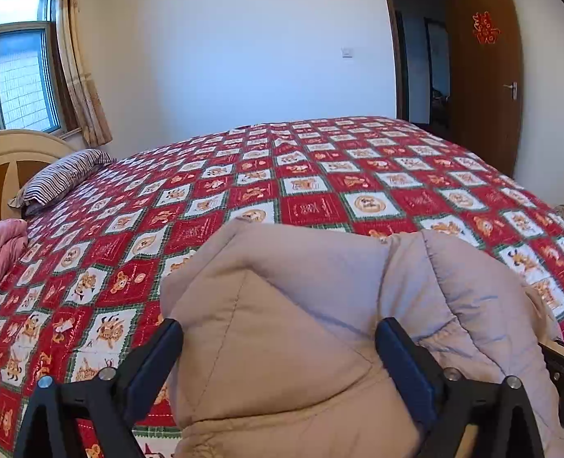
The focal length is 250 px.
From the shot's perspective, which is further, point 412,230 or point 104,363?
point 412,230

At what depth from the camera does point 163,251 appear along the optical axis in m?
0.36

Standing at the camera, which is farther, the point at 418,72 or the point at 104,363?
the point at 418,72

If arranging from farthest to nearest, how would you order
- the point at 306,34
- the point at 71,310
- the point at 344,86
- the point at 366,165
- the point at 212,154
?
1. the point at 344,86
2. the point at 306,34
3. the point at 212,154
4. the point at 366,165
5. the point at 71,310

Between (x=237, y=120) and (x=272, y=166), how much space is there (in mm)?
1525

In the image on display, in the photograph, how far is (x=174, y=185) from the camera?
0.59 meters

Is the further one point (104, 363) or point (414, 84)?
point (414, 84)

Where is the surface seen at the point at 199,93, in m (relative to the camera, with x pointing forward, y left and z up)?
(1.732, 0.645, 1.090)

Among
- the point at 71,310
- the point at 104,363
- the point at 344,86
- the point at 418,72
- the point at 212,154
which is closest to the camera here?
the point at 104,363

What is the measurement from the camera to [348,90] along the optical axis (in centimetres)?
183.4

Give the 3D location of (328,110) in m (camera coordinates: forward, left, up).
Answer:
(1.915, -0.387, 0.988)

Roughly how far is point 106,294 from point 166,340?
29.8cm

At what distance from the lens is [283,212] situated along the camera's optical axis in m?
0.39

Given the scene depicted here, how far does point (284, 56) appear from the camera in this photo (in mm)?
1654

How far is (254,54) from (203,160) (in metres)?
1.45

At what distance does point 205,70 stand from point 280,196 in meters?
1.80

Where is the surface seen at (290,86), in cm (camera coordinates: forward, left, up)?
(179.3, -7.3, 114.8)

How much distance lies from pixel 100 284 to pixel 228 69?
1.91 metres

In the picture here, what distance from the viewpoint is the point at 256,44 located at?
1.58m

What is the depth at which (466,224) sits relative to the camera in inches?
12.33

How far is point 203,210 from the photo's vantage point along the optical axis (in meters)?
0.45

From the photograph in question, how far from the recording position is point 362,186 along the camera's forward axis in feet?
1.45

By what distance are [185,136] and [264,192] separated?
1.76 metres
